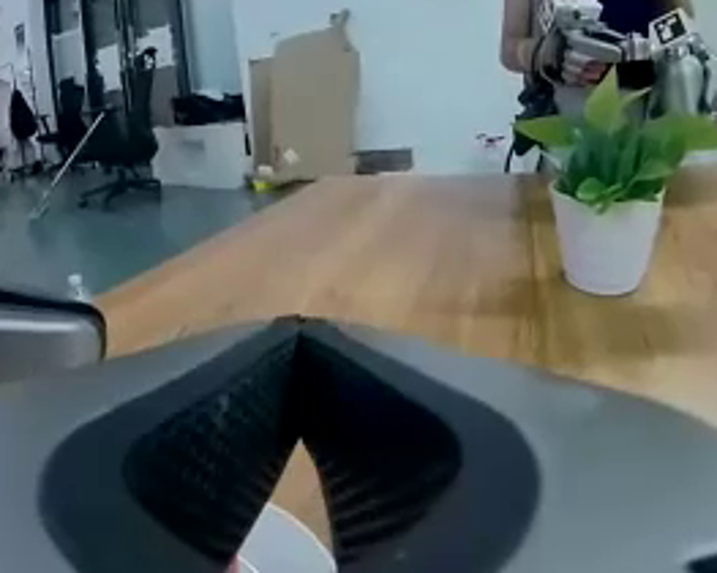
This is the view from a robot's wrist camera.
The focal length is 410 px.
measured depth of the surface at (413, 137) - 3.12 m
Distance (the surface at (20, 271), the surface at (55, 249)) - 0.30 m
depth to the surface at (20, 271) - 1.89 m
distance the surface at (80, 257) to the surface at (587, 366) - 2.44 m
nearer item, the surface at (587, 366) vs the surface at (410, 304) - the surface at (587, 366)
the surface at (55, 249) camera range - 2.14 m
